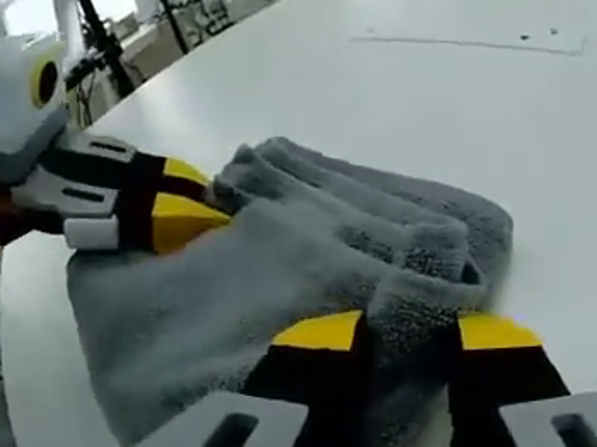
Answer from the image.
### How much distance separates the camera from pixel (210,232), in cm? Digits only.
19.4

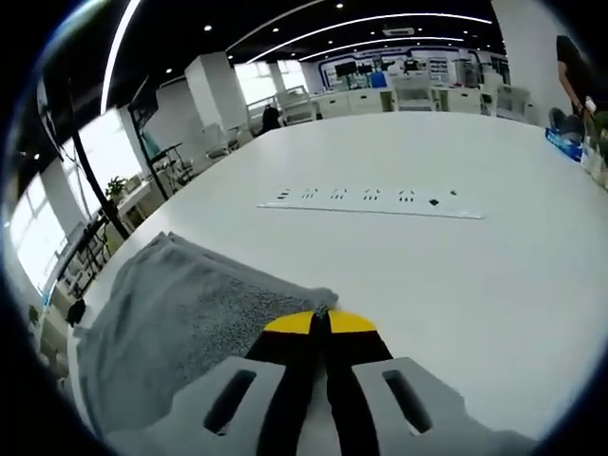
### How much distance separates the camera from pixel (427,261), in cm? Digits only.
14.0

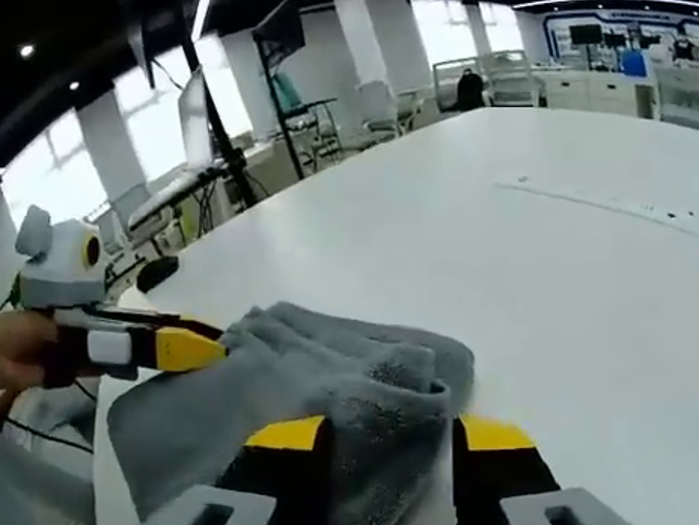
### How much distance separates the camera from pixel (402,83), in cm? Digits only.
379.4

